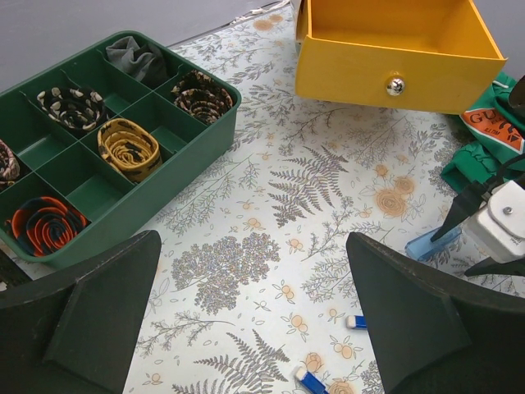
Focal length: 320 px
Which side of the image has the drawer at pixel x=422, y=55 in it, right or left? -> Right.
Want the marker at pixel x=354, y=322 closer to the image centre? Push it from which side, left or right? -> Right.
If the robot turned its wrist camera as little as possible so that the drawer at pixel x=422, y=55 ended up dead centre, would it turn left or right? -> Right.
